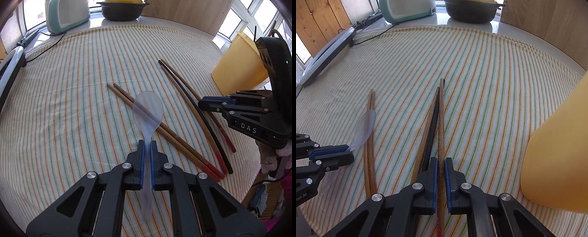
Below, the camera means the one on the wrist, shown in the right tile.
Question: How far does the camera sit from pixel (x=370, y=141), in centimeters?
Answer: 13.8 centimeters

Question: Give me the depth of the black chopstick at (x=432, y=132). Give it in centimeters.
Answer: 14.0 centimeters

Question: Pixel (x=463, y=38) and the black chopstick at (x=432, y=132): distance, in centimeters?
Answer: 21.4 centimeters

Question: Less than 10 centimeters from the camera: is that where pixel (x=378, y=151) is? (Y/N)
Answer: N

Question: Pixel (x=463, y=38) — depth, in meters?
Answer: 0.233 meters

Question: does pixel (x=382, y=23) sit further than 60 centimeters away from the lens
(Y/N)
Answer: N

